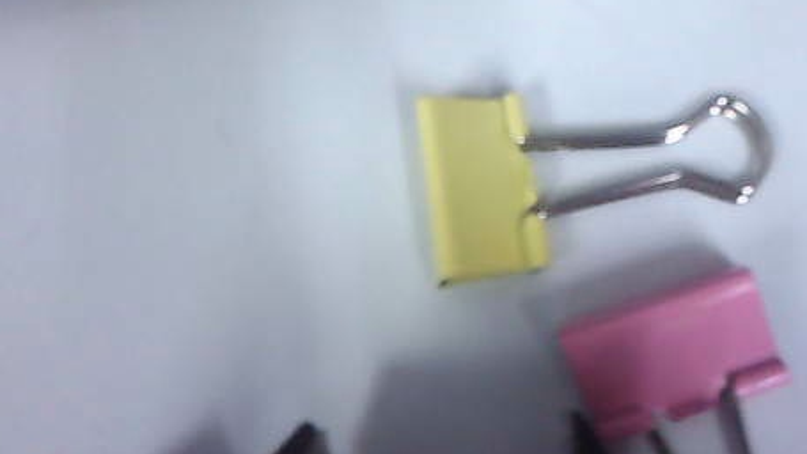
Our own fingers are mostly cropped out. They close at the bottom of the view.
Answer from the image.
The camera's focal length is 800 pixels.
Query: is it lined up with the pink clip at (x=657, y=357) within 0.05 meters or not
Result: yep
